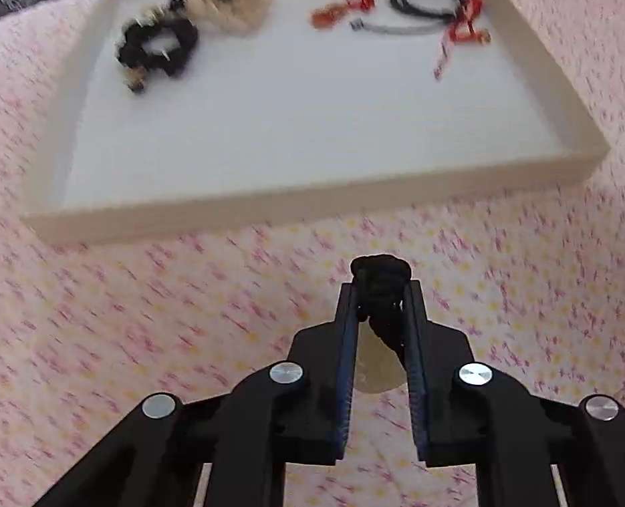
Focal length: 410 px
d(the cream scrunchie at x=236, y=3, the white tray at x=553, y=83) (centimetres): 24.0
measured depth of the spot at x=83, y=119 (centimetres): 23.6
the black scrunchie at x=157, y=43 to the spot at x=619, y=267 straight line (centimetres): 35.1
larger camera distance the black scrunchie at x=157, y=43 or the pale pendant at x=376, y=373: black scrunchie
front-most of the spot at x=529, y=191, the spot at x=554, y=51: spot at x=529, y=191
